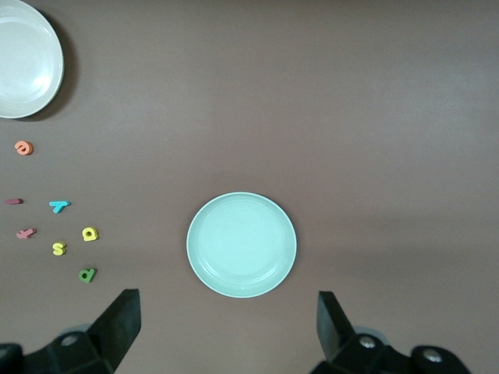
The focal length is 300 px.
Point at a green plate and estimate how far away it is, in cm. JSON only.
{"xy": [242, 245], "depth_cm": 56.4}
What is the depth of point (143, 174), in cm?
56.0
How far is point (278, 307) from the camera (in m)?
0.582
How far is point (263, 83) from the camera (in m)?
0.531
